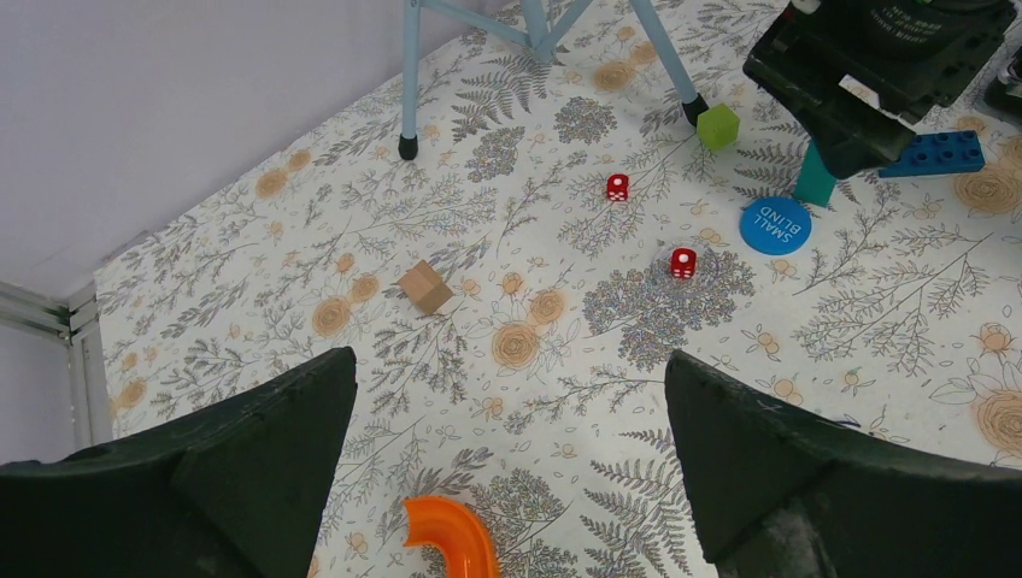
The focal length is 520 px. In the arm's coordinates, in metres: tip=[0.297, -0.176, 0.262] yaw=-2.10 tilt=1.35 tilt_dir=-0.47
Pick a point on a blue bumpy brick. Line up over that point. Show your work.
Blue bumpy brick: pixel (945, 153)
Where the gripper would land: (601, 474)
Error right in the image ≈ 0.273 m
Error up in the image ≈ 0.215 m
Image right, in the arm's axes = (cos(yaw), sin(yaw)) = (cos(-2.10), sin(-2.10)) = (-0.505, -0.863)
Image up, in the arm's axes = (-sin(yaw), cos(yaw)) = (0.863, -0.505)
Move = error right × image right + error up × image up = 0.273 × (-0.505, -0.863) + 0.215 × (0.863, -0.505) = (0.048, -0.344) m
Target = tip + move = (0.297, -0.176) + (0.048, -0.344) = (0.345, -0.520) m
Distance to move = √(0.048² + (-0.344)²) = 0.347 m
Lined up before moving (within 0.02 m)? 0.347 ≥ 0.02, so no
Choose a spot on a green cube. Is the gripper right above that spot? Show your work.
Green cube: pixel (718, 121)
Where the gripper would land: (601, 474)
Error right in the image ≈ 0.121 m
Error up in the image ≈ 0.271 m
Image right, in the arm's axes = (cos(yaw), sin(yaw)) = (cos(-2.10), sin(-2.10)) = (-0.505, -0.863)
Image up, in the arm's axes = (-sin(yaw), cos(yaw)) = (0.863, -0.505)
Move = error right × image right + error up × image up = 0.121 × (-0.505, -0.863) + 0.271 × (0.863, -0.505) = (0.173, -0.241) m
Target = tip + move = (0.297, -0.176) + (0.173, -0.241) = (0.470, -0.417) m
Distance to move = √(0.173² + (-0.241)²) = 0.297 m
Lined up (within 0.02 m)? 0.297 ≥ 0.02, so no
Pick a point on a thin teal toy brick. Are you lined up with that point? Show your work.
Thin teal toy brick: pixel (814, 187)
Where the gripper would land: (601, 474)
Error right in the image ≈ 0.180 m
Error up in the image ≈ 0.201 m
Image right, in the arm's axes = (cos(yaw), sin(yaw)) = (cos(-2.10), sin(-2.10)) = (-0.505, -0.863)
Image up, in the arm's axes = (-sin(yaw), cos(yaw)) = (0.863, -0.505)
Move = error right × image right + error up × image up = 0.180 × (-0.505, -0.863) + 0.201 × (0.863, -0.505) = (0.083, -0.257) m
Target = tip + move = (0.297, -0.176) + (0.083, -0.257) = (0.380, -0.433) m
Distance to move = √(0.083² + (-0.257)²) = 0.270 m
Lined up (within 0.02 m)? 0.270 ≥ 0.02, so no
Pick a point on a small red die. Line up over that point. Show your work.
Small red die: pixel (618, 180)
Where the gripper would land: (601, 474)
Error right in the image ≈ 0.034 m
Error up in the image ≈ 0.234 m
Image right, in the arm's axes = (cos(yaw), sin(yaw)) = (cos(-2.10), sin(-2.10)) = (-0.505, -0.863)
Image up, in the arm's axes = (-sin(yaw), cos(yaw)) = (0.863, -0.505)
Move = error right × image right + error up × image up = 0.034 × (-0.505, -0.863) + 0.234 × (0.863, -0.505) = (0.185, -0.148) m
Target = tip + move = (0.297, -0.176) + (0.185, -0.148) = (0.482, -0.324) m
Distance to move = √(0.185² + (-0.148)²) = 0.237 m
Lined up before moving (within 0.02 m)? 0.237 ≥ 0.02, so no
